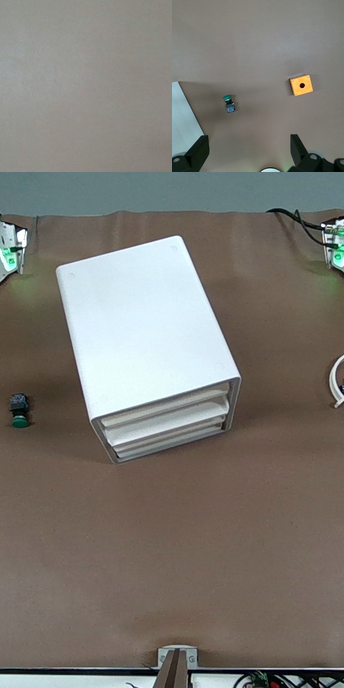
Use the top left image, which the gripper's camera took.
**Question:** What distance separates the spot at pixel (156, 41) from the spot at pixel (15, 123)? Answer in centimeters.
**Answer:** 33.6 cm.

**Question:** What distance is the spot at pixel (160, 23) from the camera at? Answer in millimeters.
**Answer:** 652 mm.

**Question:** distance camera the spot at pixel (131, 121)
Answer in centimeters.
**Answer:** 64.6 cm.

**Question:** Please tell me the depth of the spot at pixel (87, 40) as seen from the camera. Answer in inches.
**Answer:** 26.0 in.

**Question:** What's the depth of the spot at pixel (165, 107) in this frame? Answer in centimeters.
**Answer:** 64.3 cm.

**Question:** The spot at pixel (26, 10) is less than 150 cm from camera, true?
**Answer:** Yes.

